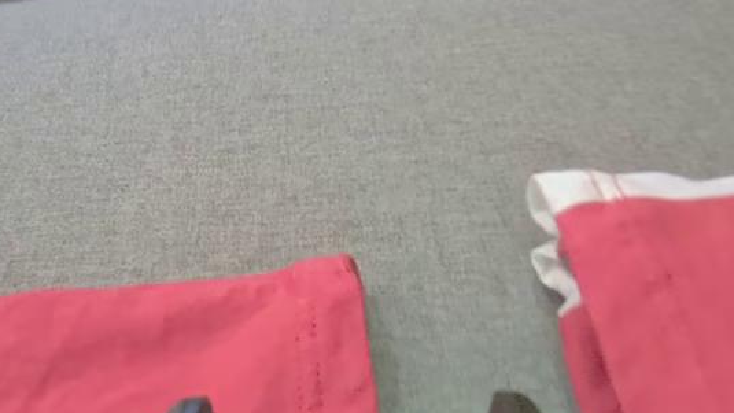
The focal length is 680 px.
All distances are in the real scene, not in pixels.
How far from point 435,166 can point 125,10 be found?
6.23 inches

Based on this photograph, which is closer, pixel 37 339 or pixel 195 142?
pixel 37 339

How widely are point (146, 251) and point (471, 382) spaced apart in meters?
0.094

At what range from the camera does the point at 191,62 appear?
0.252 metres

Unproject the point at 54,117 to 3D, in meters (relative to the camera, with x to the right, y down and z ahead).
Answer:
(-0.103, -0.029, 0.230)

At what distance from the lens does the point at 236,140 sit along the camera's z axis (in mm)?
217

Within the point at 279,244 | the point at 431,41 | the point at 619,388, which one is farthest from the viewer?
the point at 431,41

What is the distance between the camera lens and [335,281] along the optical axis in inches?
6.55

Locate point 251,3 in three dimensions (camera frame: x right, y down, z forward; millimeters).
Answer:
(-46, -78, 288)

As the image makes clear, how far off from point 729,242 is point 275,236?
0.360ft

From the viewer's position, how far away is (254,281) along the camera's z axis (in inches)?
6.73

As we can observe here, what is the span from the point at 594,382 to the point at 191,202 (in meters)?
0.120

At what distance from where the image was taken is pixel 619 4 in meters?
0.276

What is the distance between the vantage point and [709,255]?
144 millimetres

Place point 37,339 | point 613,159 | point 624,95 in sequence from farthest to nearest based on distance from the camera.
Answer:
point 624,95 → point 613,159 → point 37,339

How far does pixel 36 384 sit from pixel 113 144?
8.9 centimetres

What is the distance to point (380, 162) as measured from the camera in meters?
0.208

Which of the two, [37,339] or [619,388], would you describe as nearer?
[619,388]

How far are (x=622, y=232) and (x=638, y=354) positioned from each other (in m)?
0.029

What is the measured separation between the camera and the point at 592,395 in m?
0.143

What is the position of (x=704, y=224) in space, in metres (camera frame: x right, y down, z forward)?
(0.073, 0.004, 0.151)

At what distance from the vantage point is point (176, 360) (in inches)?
6.17

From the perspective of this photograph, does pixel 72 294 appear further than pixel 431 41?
No
